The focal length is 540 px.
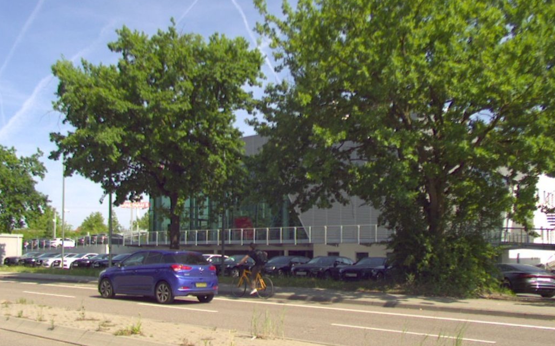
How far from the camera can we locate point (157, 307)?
1331cm

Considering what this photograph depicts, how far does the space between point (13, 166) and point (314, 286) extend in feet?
93.1

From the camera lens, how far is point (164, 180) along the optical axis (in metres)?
28.4

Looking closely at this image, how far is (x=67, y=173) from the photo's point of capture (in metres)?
23.7

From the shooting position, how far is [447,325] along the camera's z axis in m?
11.1

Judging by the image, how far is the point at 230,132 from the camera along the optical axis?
955 inches

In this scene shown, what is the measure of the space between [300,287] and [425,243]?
480 centimetres

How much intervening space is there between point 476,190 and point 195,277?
10.6 m

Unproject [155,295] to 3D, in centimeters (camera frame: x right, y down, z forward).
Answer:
(-327, 317, 1404)

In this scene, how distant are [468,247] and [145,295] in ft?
37.1

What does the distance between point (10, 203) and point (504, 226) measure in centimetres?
3120

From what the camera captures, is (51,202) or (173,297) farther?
(51,202)

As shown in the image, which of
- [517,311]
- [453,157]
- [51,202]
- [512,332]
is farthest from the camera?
[51,202]

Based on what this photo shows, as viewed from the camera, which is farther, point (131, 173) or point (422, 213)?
point (131, 173)

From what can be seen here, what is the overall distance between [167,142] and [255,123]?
15.9ft

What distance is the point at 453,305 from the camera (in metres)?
14.8

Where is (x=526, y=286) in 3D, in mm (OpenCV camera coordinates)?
(9761, 4389, 21844)

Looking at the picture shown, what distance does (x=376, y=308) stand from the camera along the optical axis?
589 inches

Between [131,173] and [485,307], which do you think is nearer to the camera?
[485,307]

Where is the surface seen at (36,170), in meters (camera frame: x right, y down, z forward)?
(-17.56, -0.21, 38.42)

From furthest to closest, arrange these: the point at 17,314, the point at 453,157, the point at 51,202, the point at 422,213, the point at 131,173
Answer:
1. the point at 51,202
2. the point at 131,173
3. the point at 422,213
4. the point at 453,157
5. the point at 17,314

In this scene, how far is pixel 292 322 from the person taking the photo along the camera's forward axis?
415 inches

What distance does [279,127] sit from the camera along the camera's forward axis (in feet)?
64.9
